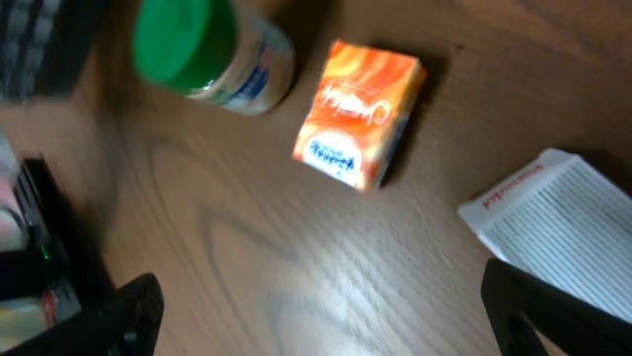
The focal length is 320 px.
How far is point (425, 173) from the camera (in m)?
0.178
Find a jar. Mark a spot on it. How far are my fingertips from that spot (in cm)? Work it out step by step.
Where the fingertips would meet: pixel (312, 294), depth ≈ 9.5 cm
Jar: pixel (211, 52), depth ≈ 17.2 cm
Forward = object depth - fingertip depth = 17.2 - 9.5 = 7.7 cm
Right of the fingertips ≈ -5.4 cm
Down from the fingertips ≈ -10.1 cm
Straight-line distance = √(forward² + right² + down²) = √(7.7² + (-5.4)² + (-10.1)²) = 13.8 cm
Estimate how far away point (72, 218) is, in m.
0.407
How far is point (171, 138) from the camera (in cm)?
30.7
